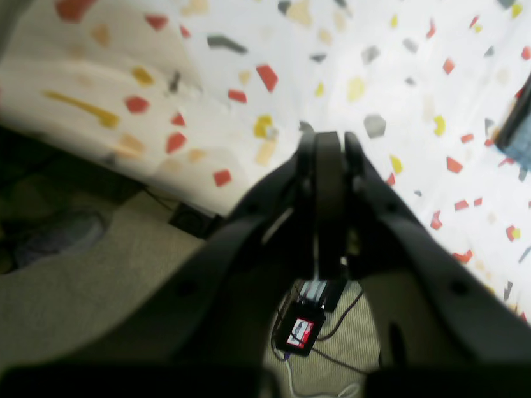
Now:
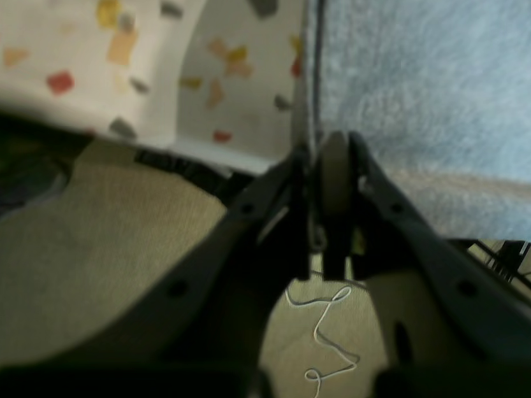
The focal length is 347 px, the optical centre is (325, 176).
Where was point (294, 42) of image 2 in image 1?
[394, 159]
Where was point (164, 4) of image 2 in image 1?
[301, 124]
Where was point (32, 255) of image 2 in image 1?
[47, 304]
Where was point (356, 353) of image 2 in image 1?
out of view
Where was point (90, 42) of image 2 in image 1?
[245, 147]
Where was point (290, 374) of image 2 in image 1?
out of view
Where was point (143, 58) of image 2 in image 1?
[280, 162]
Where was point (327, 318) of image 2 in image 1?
out of view
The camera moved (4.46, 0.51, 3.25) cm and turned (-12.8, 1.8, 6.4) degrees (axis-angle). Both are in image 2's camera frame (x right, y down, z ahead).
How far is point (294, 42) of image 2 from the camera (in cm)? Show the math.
In image 1: (394, 159)
Lens distortion: small
Without the rotation = (394, 159) rotated by (12.8, -1.8, -6.4) degrees = (378, 72)
Disparity in x = 378 − 294 = 84 px
Pixels from centre = 378 − 325 = 53 px
Depth = (focal length × move right − pixels from centre × move ahead) / disparity = (347 × 4.46 − 53 × 3.25) / 84 = (1547.62 − 172.25) / 84 = 1375.37 / 84 = 16.4 cm
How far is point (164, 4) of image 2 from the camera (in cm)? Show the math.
In image 1: (301, 124)
Lens distortion: small
Without the rotation = (301, 124) rotated by (12.8, -1.8, -6.4) degrees = (278, 44)
Disparity in x = 278 − 164 = 114 px
Pixels from centre = 278 − 325 = -47 px
Depth = (focal length × move right − pixels from centre × move ahead) / disparity = (347 × 4.46 − (-47) × 3.25) / 114 = (1547.62 − (-152.75)) / 114 = 1700.37 / 114 = 14.9 cm
